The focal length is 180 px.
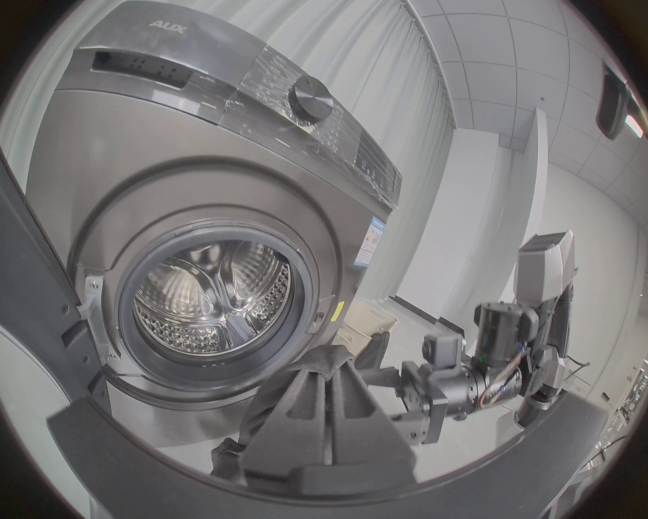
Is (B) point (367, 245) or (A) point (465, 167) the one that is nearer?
(B) point (367, 245)

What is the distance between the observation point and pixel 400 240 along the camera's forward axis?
1.84 meters

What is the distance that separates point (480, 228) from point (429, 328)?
1.47 meters

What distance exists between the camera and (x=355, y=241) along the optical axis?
355 millimetres

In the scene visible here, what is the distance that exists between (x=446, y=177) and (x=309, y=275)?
104.34 inches

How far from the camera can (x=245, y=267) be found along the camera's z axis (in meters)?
0.54

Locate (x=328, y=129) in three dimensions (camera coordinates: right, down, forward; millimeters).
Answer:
(7, -178, 208)

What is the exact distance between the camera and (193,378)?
243 millimetres

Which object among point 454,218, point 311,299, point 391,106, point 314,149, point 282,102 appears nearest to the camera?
point 282,102

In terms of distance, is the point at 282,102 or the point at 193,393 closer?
the point at 282,102

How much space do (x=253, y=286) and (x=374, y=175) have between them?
494 millimetres

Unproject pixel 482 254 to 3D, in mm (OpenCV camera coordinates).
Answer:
(2049, -62, 1766)

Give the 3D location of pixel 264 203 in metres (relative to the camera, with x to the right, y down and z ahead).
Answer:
(-0.076, -0.072, 0.215)

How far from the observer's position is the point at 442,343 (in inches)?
5.77

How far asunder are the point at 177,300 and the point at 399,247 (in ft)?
6.51

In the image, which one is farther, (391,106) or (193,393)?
(391,106)

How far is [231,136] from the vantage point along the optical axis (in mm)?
146

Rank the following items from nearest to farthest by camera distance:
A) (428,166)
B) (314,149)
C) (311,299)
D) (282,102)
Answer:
1. (282,102)
2. (314,149)
3. (311,299)
4. (428,166)

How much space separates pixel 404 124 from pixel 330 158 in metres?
1.49

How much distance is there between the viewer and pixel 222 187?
17.4 cm

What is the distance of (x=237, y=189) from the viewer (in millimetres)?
186

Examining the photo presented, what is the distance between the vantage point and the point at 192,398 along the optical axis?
232mm

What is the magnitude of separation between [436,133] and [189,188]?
7.962 feet
